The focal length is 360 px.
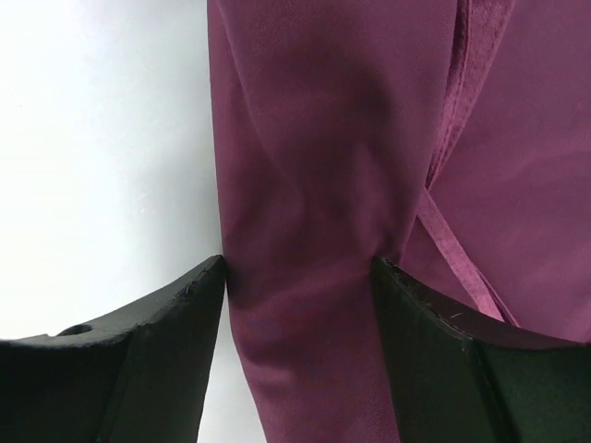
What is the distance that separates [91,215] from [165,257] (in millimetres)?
33

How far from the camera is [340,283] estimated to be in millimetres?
143

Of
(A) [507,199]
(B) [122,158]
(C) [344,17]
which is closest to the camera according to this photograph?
(C) [344,17]

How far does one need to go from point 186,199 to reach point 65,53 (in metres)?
0.068

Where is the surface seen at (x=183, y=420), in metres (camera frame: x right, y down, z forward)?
(-0.032, 0.054, 0.099)

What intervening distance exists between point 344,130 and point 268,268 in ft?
0.196

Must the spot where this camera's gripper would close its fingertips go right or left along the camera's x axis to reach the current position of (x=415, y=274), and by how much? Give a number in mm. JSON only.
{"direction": "right", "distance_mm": 55}

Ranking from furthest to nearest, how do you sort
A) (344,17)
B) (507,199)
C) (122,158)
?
(507,199), (122,158), (344,17)

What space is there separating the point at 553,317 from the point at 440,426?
144 mm

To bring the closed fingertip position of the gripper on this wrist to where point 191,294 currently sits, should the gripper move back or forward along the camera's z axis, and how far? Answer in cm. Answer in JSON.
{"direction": "back", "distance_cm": 4.4}

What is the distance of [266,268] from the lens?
0.466 ft

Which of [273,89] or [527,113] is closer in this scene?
[273,89]

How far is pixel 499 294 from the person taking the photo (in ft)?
0.575

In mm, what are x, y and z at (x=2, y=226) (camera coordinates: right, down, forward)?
(-118, 1, 142)

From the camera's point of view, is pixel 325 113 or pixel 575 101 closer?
pixel 325 113

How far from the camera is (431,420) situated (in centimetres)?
8.3

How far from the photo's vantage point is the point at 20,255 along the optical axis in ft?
0.476

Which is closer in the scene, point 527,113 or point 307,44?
point 307,44

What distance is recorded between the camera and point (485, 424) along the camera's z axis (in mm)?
64

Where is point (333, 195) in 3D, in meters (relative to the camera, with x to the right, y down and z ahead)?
(0.013, -0.011, 0.136)

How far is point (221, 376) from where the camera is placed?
0.554ft

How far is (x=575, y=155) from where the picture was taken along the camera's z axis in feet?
0.537

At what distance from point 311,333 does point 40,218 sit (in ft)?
0.389

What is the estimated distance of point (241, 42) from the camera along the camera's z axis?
4.69 inches

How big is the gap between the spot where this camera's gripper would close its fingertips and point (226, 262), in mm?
29

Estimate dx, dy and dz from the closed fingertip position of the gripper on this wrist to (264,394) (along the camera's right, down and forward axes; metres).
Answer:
(-0.014, 0.055, 0.002)

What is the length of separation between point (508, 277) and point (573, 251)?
1.40 inches
